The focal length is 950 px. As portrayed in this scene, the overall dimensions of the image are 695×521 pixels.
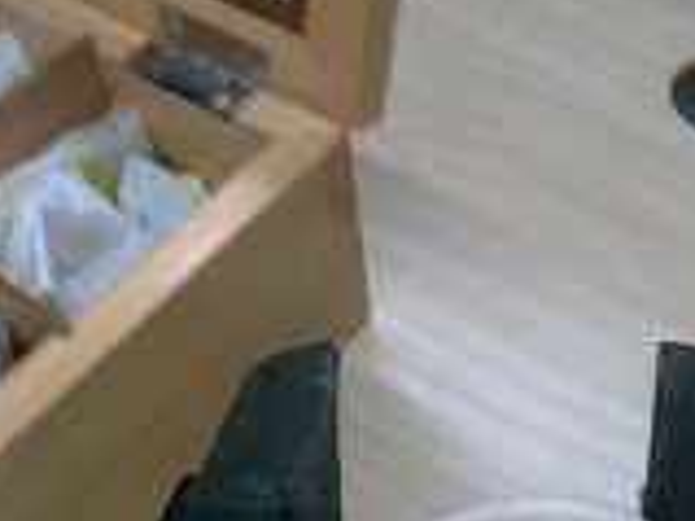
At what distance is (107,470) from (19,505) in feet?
0.075

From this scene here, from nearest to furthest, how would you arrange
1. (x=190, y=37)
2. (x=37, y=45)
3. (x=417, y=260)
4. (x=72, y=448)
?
1. (x=72, y=448)
2. (x=190, y=37)
3. (x=37, y=45)
4. (x=417, y=260)

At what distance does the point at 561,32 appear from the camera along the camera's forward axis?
0.372 m

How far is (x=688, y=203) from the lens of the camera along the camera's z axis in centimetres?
30.8

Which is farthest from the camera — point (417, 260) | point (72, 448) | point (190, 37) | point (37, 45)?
point (417, 260)

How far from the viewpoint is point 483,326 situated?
28.3 cm

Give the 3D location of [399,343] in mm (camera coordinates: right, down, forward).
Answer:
(16, 25, 281)

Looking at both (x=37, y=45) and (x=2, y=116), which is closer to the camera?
(x=2, y=116)

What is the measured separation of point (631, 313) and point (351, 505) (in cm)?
10.3

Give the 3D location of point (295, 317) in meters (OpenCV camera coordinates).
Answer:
(-0.013, 0.015, 0.252)

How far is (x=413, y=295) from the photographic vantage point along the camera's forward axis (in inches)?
11.55

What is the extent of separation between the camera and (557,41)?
36.9 cm

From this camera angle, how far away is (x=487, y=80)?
14.04 inches

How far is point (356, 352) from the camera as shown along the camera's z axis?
28.1 cm

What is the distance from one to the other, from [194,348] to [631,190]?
16.5cm

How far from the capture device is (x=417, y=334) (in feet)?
0.929

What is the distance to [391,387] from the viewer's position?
272 mm

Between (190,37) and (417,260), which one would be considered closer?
(190,37)

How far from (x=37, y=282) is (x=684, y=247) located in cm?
19.3

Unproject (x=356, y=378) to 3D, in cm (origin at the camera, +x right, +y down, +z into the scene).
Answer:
(0.3, 3.5, 27.5)

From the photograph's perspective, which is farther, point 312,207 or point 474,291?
point 474,291

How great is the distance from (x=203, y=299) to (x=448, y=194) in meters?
0.128

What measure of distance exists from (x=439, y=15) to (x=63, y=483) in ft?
0.826
